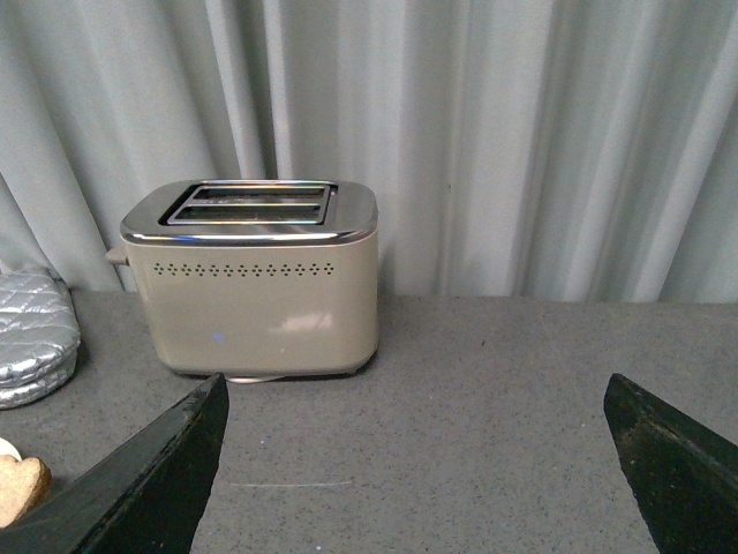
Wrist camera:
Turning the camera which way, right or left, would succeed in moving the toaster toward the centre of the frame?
Left.

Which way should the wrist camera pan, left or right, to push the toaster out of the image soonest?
Right.

